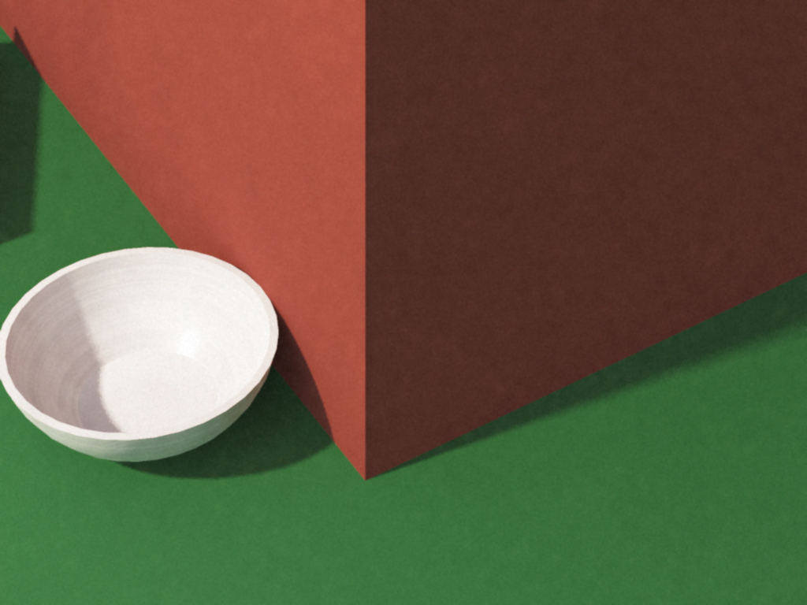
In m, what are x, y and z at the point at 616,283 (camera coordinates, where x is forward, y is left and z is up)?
(0.506, -0.077, 0.007)

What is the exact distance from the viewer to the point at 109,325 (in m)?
0.529

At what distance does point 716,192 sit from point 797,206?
5.4 centimetres

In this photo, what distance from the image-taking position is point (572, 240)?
47.5 centimetres

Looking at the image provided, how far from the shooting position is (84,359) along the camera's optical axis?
522 millimetres

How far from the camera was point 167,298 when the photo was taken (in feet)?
1.747

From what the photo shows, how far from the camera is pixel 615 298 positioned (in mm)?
511

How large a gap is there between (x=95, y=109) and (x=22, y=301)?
0.140 meters

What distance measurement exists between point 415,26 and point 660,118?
0.118m

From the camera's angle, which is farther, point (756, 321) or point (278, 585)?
point (756, 321)

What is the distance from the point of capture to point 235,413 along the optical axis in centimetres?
47.4

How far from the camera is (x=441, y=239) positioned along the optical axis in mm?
437

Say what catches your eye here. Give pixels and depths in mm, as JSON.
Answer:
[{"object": "bowl", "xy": [139, 352], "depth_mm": 531}]

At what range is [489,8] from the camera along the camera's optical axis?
389 mm

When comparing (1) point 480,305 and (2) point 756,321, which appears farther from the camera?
(2) point 756,321

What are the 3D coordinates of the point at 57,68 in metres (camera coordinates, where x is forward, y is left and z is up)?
(0.647, 0.161, 0.109)

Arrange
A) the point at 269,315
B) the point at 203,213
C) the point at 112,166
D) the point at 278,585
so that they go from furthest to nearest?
1. the point at 112,166
2. the point at 203,213
3. the point at 269,315
4. the point at 278,585

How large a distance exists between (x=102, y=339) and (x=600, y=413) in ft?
0.622
